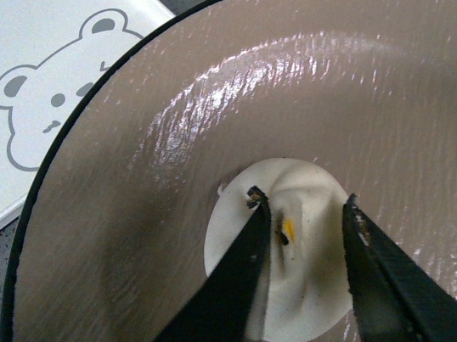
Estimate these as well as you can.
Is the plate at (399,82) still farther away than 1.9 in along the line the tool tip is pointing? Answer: yes
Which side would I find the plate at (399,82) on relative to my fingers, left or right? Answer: right
